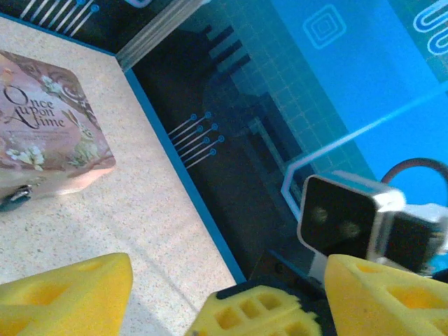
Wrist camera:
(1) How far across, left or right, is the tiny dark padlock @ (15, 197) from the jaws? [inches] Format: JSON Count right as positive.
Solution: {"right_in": -9.5}
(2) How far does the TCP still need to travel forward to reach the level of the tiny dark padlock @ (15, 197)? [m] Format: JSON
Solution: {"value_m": 0.186}
